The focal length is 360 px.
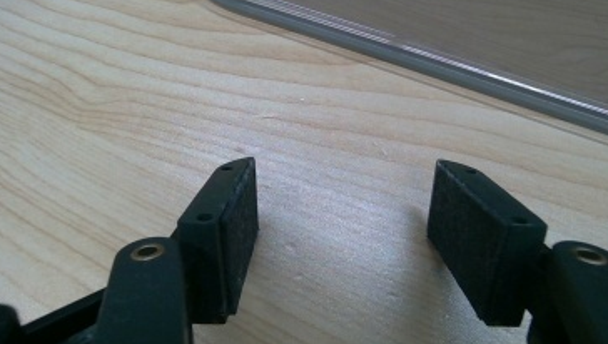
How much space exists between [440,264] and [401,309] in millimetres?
17

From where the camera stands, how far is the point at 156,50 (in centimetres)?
14.7

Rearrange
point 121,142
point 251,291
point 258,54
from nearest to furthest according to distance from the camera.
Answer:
point 251,291
point 121,142
point 258,54

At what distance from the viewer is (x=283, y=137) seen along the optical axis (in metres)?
0.124

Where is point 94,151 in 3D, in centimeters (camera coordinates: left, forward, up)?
(7.0, 12.3, 0.7)

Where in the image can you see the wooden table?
(87, 101)

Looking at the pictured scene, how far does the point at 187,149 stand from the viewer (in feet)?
0.402

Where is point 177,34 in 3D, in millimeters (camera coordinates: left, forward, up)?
(52, 151, 57)

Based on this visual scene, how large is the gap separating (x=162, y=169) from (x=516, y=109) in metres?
0.124

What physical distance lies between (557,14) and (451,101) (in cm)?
7.2

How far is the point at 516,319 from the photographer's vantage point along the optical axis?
65mm

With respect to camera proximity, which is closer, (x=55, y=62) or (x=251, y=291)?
(x=251, y=291)

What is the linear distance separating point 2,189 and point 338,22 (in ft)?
0.435

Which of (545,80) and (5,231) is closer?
(5,231)

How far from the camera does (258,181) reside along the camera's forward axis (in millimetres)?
116

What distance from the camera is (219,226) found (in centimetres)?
6.5

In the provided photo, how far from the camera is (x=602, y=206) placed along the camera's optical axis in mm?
108

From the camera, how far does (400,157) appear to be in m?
0.119
